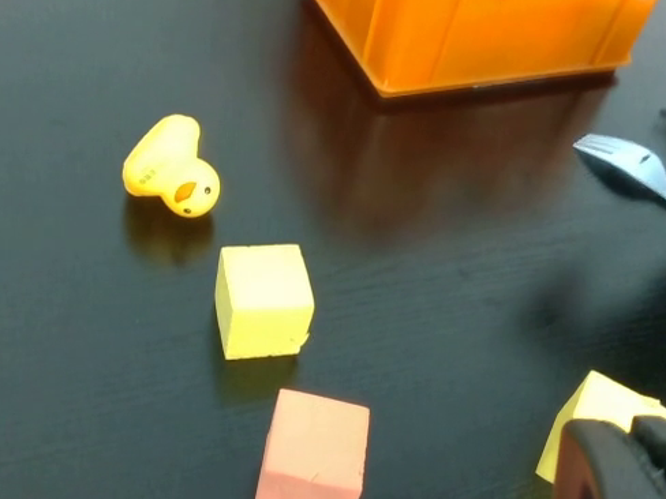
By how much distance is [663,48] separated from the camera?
0.637 meters

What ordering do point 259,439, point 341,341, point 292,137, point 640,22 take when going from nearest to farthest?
point 259,439 < point 341,341 < point 292,137 < point 640,22

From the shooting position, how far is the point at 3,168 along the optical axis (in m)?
0.418

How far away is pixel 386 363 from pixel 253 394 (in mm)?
66

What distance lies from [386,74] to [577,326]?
7.60 inches

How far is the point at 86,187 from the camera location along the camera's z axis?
42.0cm

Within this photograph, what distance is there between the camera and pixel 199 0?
56.2cm

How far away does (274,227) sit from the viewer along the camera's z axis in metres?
0.427

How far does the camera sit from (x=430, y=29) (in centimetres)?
49.0

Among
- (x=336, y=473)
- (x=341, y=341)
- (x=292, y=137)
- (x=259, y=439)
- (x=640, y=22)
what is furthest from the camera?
(x=640, y=22)

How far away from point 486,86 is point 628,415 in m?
0.276

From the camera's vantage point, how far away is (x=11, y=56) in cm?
48.1

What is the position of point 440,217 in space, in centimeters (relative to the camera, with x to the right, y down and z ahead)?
(5.9, -1.8, 45.7)

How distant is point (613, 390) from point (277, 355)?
0.472 ft

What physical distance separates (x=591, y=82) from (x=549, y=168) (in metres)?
0.112

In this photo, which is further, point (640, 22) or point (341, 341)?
point (640, 22)

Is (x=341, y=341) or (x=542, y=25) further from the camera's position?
(x=542, y=25)

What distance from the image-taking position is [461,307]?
414 mm

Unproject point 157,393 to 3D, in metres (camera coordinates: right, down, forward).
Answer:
(-0.074, 0.061, 0.345)

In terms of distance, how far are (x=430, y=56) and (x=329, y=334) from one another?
209 millimetres

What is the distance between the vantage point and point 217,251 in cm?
40.7

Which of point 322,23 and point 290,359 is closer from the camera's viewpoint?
point 290,359

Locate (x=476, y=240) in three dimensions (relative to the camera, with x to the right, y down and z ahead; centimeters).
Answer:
(7.8, -0.5, 45.1)
